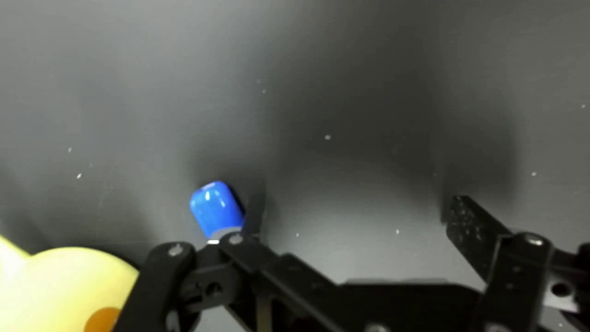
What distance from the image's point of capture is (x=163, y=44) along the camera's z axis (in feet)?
0.487

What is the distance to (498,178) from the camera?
0.538 feet

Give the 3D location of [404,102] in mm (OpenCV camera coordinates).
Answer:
(49, -30, 155)

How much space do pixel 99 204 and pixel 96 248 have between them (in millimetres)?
25

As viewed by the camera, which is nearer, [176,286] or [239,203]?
[176,286]

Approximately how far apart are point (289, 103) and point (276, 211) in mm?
53

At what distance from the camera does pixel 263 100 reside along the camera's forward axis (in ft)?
0.506

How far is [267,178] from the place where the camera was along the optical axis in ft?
0.535

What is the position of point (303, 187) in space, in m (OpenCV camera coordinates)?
(0.003, 0.010, 0.164)

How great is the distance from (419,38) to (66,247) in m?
0.196

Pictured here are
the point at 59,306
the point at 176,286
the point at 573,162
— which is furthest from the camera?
the point at 573,162

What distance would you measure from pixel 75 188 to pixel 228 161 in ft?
0.250

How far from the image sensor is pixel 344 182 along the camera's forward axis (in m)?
0.164

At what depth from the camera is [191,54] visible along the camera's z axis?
5.89 inches

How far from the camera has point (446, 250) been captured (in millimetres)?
173

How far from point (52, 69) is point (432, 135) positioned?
0.574ft

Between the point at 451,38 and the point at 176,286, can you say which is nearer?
the point at 176,286

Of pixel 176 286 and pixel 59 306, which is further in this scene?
pixel 59 306

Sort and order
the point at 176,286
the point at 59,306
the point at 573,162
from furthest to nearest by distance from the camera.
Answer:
the point at 573,162 > the point at 59,306 > the point at 176,286

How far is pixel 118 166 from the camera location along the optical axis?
0.161 m

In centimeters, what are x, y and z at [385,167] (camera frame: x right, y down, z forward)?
(4.2, 0.0, 16.2)

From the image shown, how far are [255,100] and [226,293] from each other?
84 mm

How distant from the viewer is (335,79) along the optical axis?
0.498 feet
